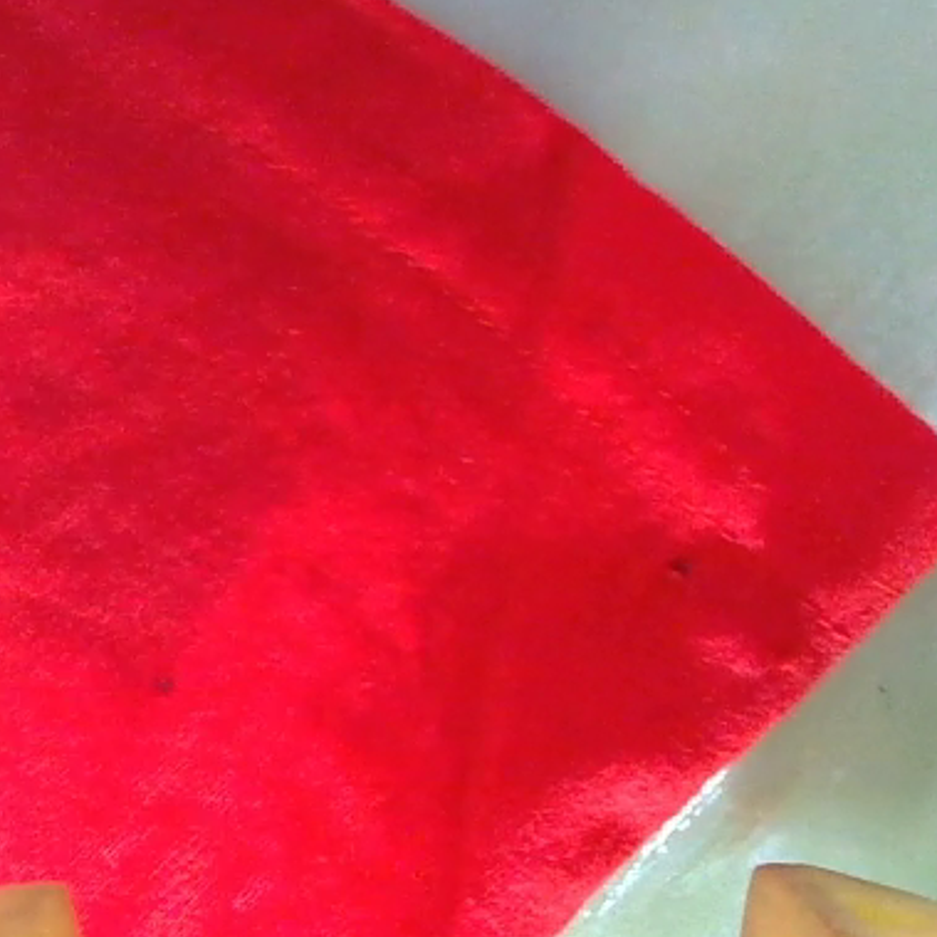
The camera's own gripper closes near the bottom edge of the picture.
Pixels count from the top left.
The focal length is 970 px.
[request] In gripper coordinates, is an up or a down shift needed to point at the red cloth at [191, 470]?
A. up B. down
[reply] A. up
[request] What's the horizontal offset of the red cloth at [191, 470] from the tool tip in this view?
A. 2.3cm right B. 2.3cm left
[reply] B. 2.3cm left
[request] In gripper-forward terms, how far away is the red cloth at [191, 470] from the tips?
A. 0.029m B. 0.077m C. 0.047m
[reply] A. 0.029m
